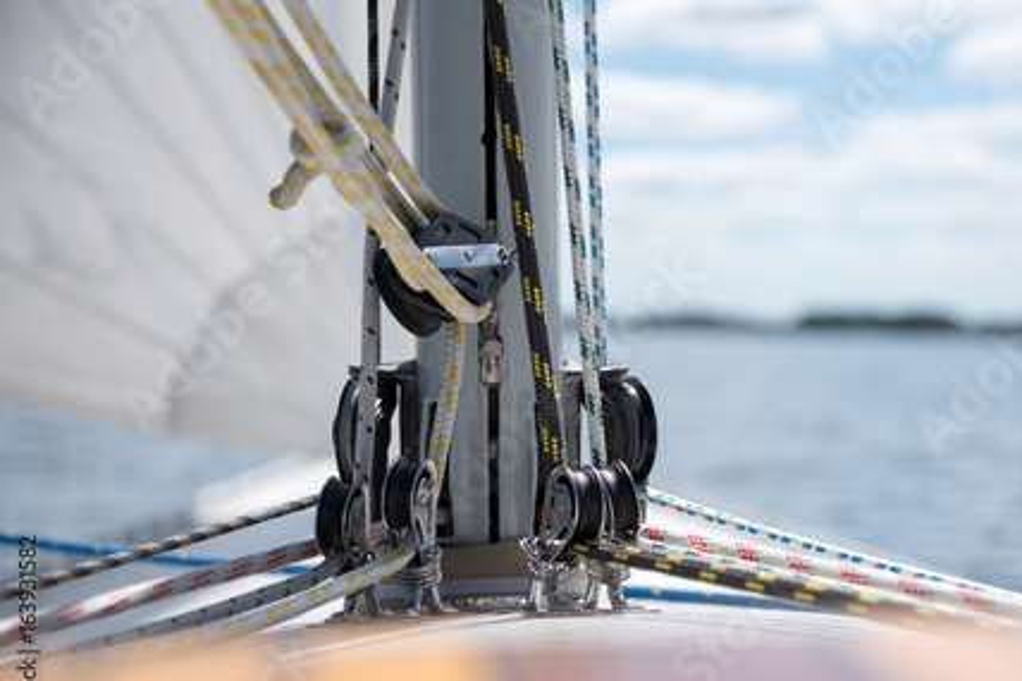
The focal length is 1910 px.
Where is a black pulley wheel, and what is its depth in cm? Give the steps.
Location: (337, 517)
Edge pixels: (328, 555), (342, 481)
Apparent size = √((342 - 328)² + (555 - 481)²) = 75 px
True size ≈ 4.5 cm
Depth = focal length · true size / apparent size = 1910 · 4.5 / 75 = 114.6 cm
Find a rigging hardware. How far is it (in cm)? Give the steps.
Location: (579, 524)
Edge pixels: (540, 610), (617, 462)
Apparent size = √((617 - 540)² + (610 - 462)²) = 167 px
True size ≈ 10.0 cm
Depth = focal length · true size / apparent size = 1910 · 10.0 / 167 = 114.4 cm
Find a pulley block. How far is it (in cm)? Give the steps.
Location: (454, 264)
Edge pixels: (385, 304), (500, 242)
Apparent size = √((500 - 385)² + (304 - 242)²) = 131 px
True size ≈ 7.6 cm
Depth = focal length · true size / apparent size = 1910 · 7.6 / 131 = 110.8 cm
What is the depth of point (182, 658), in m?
1.05
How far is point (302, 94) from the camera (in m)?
0.97
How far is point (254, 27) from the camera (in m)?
0.95
